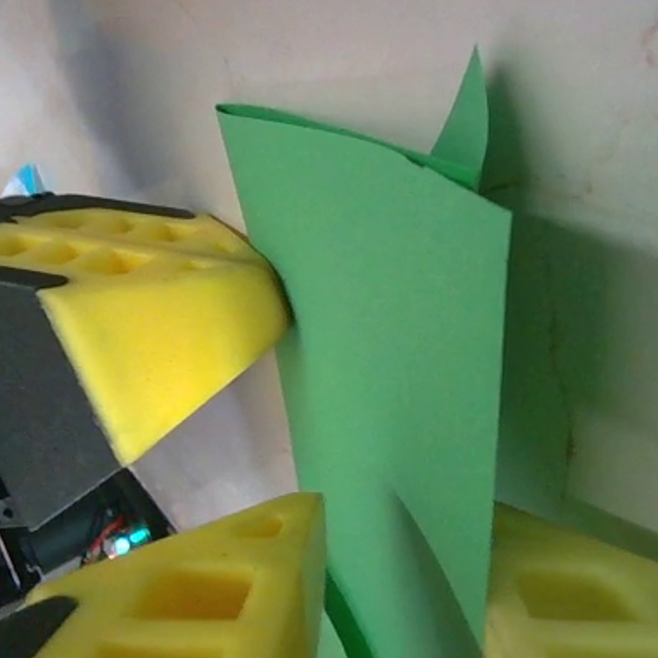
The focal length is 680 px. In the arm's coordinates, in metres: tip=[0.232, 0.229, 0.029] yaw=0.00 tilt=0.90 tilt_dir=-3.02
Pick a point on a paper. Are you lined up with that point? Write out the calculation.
Paper: pixel (387, 316)
Going straight down, the gripper lands at: (405, 510)
Gap right in the picture ≈ -0.006 m
Gap up in the picture ≈ 0.028 m
Picture right, in the arm's axes = (cos(yaw), sin(yaw)) = (cos(0.00), sin(0.00)) = (1.000, 0.000)
Picture up, in the arm's axes = (-sin(yaw), cos(yaw)) = (0.000, 1.000)
Move = gap right × picture right + gap up × picture up = -0.006 × (1.000, 0.000) + 0.028 × (0.000, 1.000) = (-0.006, 0.028) m
Goal = tip + move = (0.232, 0.229) + (-0.006, 0.028) = (0.226, 0.257) m
Length of the move = √((-0.006)² + 0.028²) = 0.029 m
Lined up (within 0.02 m)? 0.029 ≥ 0.02, so no
